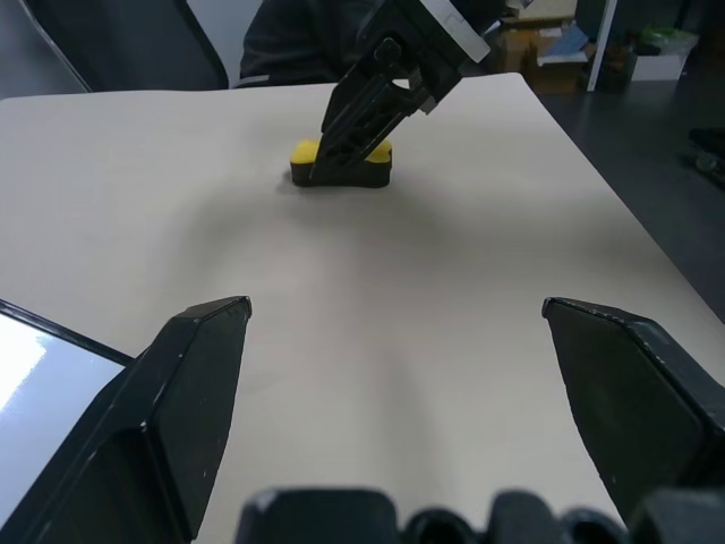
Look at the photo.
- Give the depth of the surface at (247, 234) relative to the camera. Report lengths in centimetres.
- about 28.3 cm
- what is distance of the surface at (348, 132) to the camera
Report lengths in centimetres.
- about 26.3 cm
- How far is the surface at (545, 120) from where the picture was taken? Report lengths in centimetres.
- about 38.6 cm
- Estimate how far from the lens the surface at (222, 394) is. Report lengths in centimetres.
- about 8.4 cm
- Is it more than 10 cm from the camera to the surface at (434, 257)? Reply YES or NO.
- YES
